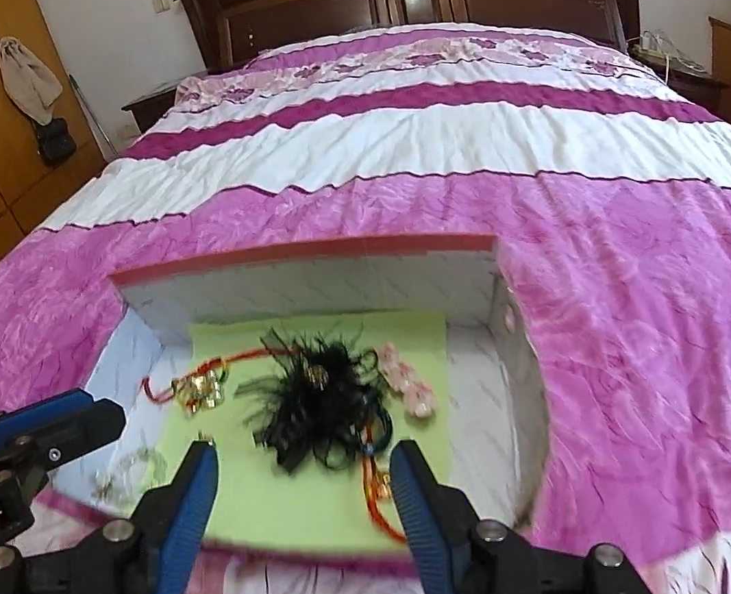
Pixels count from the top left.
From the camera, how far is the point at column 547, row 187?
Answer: 16.8 inches
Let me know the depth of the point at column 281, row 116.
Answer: 30.7 inches
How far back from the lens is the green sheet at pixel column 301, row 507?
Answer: 8.2 inches
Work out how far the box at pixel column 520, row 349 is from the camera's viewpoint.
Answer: 8.8 inches
